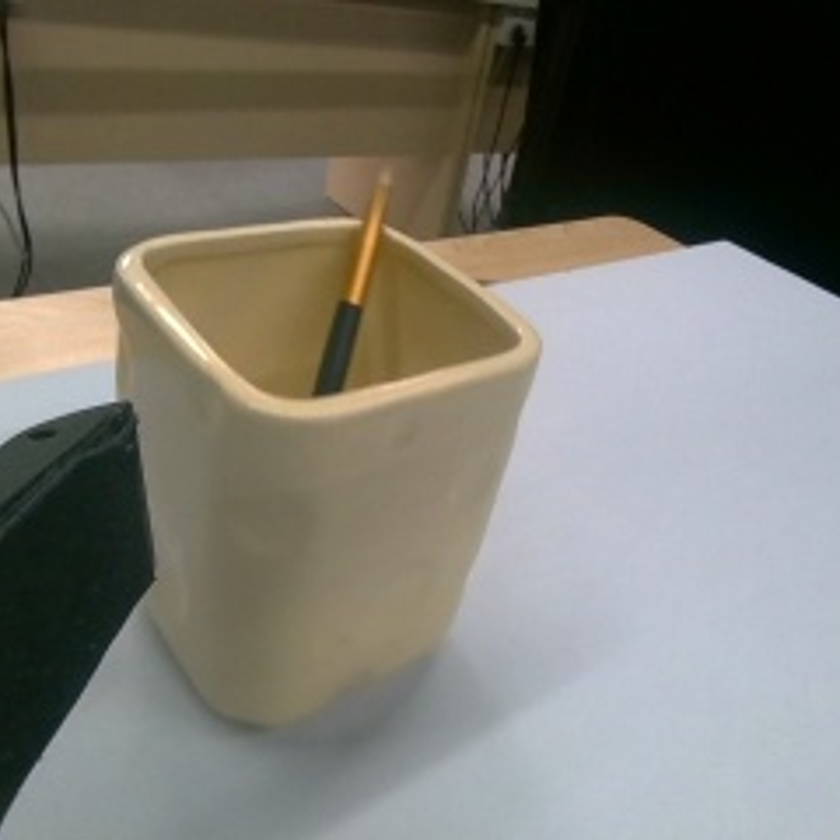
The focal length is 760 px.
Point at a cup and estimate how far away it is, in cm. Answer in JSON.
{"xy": [323, 509], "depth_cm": 15.7}
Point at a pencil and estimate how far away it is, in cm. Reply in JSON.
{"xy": [351, 288], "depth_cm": 21.4}
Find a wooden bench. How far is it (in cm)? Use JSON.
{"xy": [176, 106], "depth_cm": 148.7}
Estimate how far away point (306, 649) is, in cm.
18.5
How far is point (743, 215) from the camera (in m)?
1.140
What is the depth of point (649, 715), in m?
0.237
